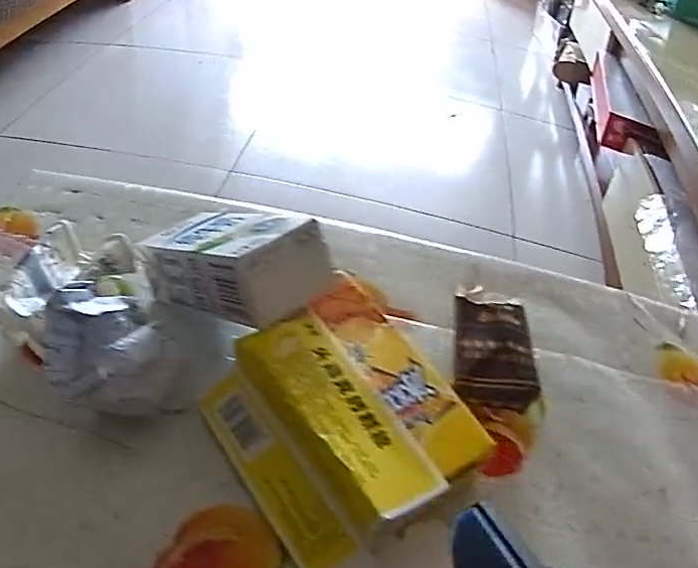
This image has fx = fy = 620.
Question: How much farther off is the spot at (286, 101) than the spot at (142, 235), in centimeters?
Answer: 112 centimetres.

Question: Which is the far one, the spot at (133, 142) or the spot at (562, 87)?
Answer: The spot at (562, 87).

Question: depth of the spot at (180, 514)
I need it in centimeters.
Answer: 26 centimetres.

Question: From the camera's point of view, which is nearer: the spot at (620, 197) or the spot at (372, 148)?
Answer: The spot at (620, 197).

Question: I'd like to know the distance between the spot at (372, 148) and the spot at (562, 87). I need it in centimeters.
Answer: 88 centimetres.

